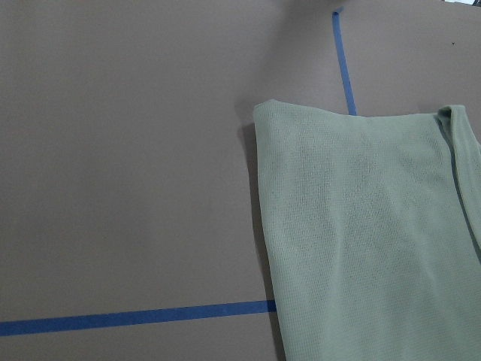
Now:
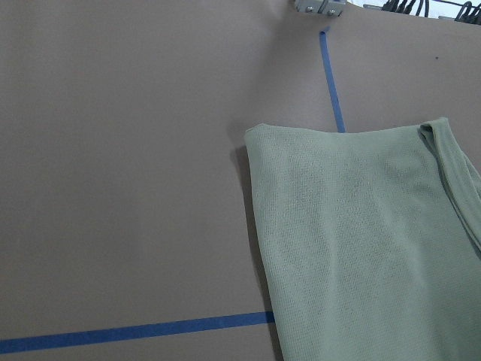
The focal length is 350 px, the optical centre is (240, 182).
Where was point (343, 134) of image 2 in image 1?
[355, 117]
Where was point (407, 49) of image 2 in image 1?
[424, 33]
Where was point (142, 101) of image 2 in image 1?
[146, 74]
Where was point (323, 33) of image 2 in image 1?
[336, 14]
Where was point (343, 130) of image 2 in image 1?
[355, 114]
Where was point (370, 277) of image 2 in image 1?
[377, 266]
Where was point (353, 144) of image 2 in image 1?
[364, 128]
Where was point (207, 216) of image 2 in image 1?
[209, 196]
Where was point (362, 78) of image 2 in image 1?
[376, 61]
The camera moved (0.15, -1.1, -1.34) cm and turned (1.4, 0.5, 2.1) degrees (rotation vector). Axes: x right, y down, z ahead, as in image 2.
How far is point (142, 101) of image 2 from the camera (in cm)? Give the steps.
Same point in image 1: (146, 74)
Lens distortion: small
Without the rotation = (146, 74) rotated by (-1.4, -0.5, -2.1) degrees = (140, 87)
Disparity in y = 87 - 101 = -14 px
Pixels from centre = 87 - 182 = -95 px
Depth = (focal length × move down - pixels from centre × move ahead) / disparity = (350 × (-1.1) - (-95) × (-1.34)) / (-14) = (-385 - 127.3) / (-14) = -512.3 / (-14) = 36.6 cm
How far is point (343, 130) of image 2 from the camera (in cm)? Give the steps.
Same point in image 1: (355, 114)
Lens distortion: small
Without the rotation = (355, 114) rotated by (-1.4, -0.5, -2.1) degrees = (349, 119)
Disparity in y = 119 - 130 = -11 px
Pixels from centre = 119 - 182 = -63 px
Depth = (focal length × move down - pixels from centre × move ahead) / disparity = (350 × (-1.1) - (-63) × (-1.34)) / (-11) = (-385 - 84.42) / (-11) = -469.42 / (-11) = 42.7 cm
